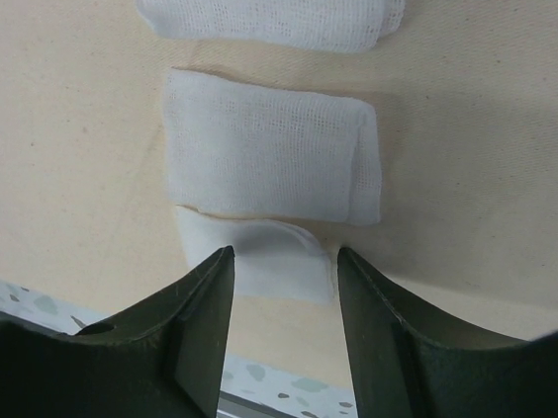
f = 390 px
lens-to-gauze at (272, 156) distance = 0.13 meters
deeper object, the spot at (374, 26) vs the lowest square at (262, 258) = the lowest square at (262, 258)
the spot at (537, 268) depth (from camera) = 0.12 meters
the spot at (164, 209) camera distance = 0.17 meters
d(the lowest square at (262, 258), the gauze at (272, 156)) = 0.05 meters
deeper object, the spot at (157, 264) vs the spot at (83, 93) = the spot at (157, 264)
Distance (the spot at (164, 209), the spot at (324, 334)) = 0.09 meters
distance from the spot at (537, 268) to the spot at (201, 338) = 0.10 meters
